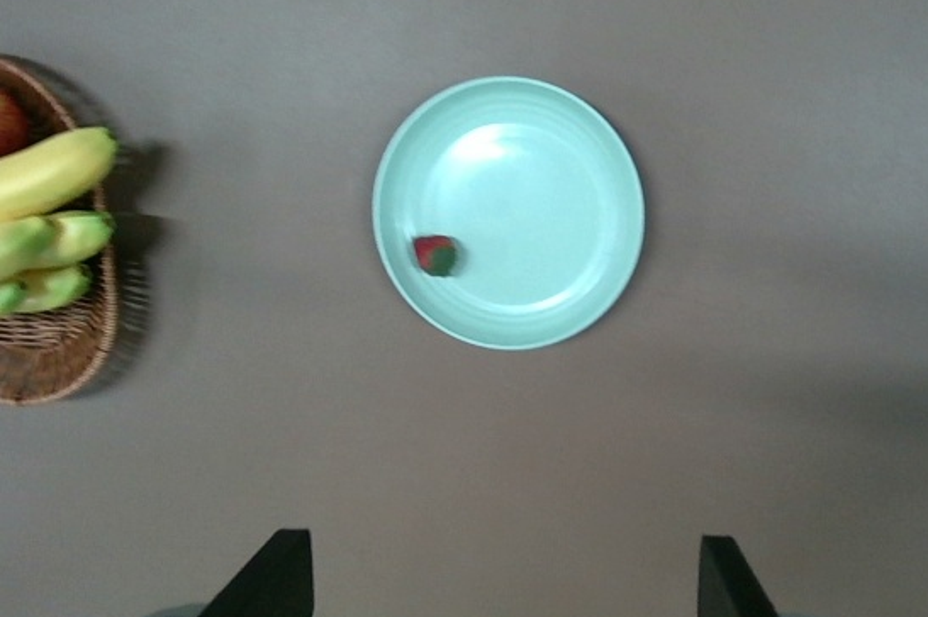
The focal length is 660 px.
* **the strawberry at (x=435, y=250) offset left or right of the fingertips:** Left: 3 in
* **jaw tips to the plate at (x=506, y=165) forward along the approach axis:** 13 in
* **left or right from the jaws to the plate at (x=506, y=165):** Left
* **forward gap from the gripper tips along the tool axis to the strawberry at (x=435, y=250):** 13 in
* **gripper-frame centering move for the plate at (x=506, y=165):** Left: 1 in, then up: 6 in
